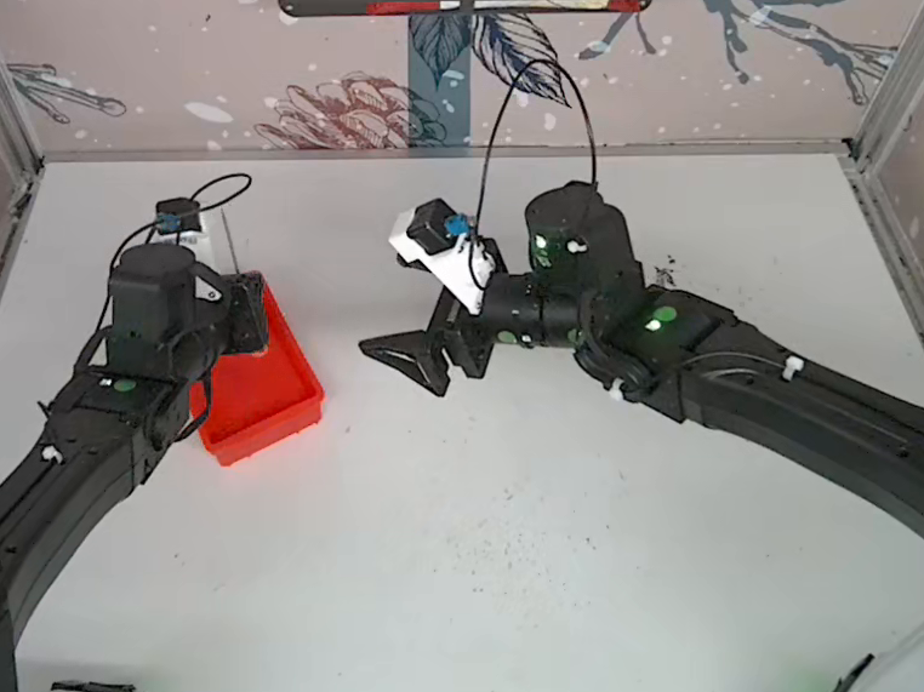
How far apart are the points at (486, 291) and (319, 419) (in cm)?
35.3
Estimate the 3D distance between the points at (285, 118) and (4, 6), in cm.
37.8
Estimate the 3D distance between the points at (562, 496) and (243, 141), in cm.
66.2
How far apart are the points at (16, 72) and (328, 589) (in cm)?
77.5
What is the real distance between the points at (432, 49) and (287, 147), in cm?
26.0
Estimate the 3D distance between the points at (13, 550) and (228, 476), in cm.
47.5
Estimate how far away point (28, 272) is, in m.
1.125
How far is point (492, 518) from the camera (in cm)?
90.1
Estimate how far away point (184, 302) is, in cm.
68.2
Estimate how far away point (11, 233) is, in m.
1.217
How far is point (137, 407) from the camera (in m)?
0.636
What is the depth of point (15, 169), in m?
1.254
